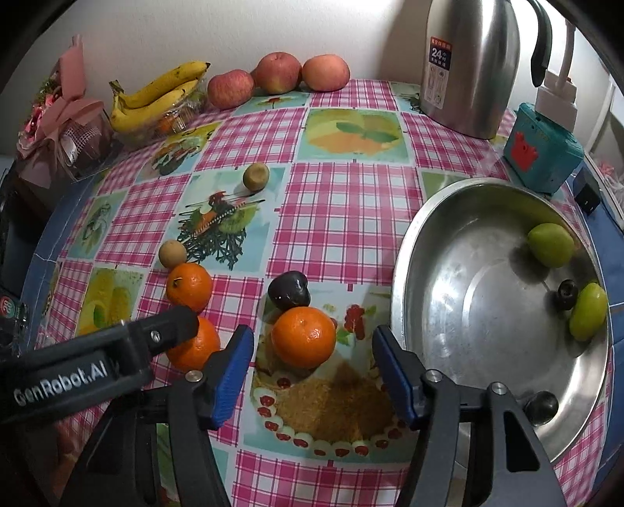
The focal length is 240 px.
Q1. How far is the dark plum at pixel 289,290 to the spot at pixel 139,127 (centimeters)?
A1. 40.0 centimeters

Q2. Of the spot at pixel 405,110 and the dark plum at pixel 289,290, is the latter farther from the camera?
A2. No

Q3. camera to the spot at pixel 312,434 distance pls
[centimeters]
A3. I'd say 12.2 centimeters.

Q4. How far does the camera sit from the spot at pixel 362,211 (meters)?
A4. Roughly 0.186 meters from the viewpoint.

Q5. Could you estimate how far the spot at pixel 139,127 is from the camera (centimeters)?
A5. About 27.6 centimeters from the camera.

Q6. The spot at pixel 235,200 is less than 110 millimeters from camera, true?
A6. No

